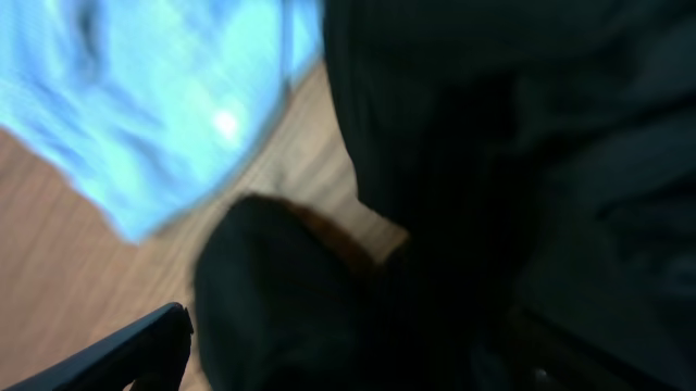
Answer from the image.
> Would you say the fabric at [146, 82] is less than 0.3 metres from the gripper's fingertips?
yes
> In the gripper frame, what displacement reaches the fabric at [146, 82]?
0.091 metres left / 0.051 metres up / 0.095 metres forward
